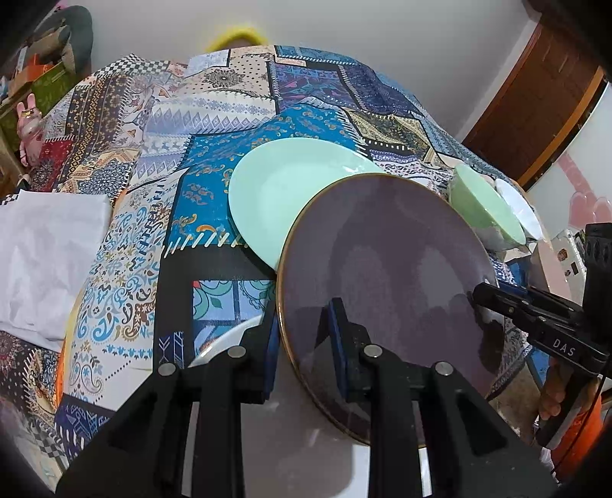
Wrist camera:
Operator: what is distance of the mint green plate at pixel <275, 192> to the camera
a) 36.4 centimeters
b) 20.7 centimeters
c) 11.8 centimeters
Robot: b)
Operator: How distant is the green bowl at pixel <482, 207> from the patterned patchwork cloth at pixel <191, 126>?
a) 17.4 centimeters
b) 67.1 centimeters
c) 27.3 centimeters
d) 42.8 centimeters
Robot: d)
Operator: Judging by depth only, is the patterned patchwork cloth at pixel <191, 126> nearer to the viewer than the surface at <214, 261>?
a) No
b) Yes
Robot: a)
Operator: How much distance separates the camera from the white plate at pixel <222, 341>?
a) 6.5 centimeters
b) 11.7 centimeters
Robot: b)
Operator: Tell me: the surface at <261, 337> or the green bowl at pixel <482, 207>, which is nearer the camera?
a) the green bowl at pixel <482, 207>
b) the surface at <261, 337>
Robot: b)
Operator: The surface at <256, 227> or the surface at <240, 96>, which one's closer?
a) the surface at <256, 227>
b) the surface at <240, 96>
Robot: a)
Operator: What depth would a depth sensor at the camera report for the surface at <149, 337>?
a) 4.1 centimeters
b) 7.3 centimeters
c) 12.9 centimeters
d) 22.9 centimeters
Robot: c)
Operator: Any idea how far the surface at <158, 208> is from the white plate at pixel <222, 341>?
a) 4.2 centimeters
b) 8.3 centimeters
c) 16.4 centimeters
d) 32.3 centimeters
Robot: c)
